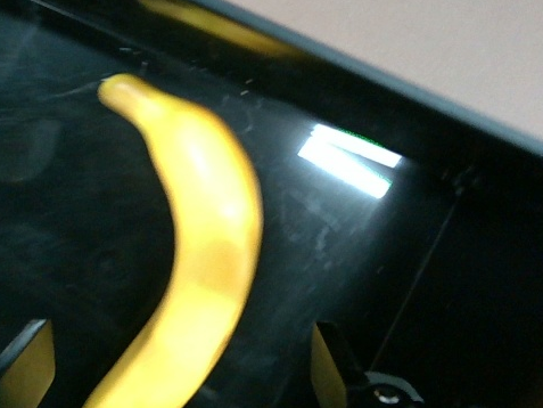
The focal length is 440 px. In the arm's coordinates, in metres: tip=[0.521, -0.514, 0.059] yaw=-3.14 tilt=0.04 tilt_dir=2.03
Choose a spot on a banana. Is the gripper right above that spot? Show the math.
Banana: pixel (194, 266)
Spot straight below the gripper: (184, 322)
Gap right in the picture ≈ 0.005 m
Gap up in the picture ≈ 0.024 m
Picture right, in the arm's axes = (cos(yaw), sin(yaw)) = (cos(-3.14), sin(-3.14)) = (-1.000, -0.002)
Picture up, in the arm's axes = (-sin(yaw), cos(yaw)) = (0.002, -1.000)
Move = gap right × picture right + gap up × picture up = 0.005 × (-1.000, -0.002) + 0.024 × (0.002, -1.000) = (-0.005, -0.024) m
Goal = tip + move = (0.521, -0.514) + (-0.005, -0.024) = (0.516, -0.538) m
Length of the move = √((-0.005)² + (-0.024)²) = 0.025 m
Lined up (within 0.02 m)? 0.025 ≥ 0.02, so no
